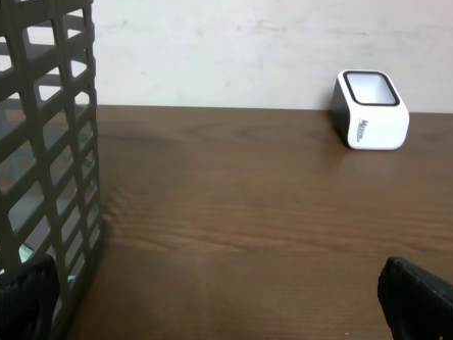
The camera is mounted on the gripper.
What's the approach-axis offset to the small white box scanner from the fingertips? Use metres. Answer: about 0.381 m
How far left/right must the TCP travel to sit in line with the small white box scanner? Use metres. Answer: right 0.217 m
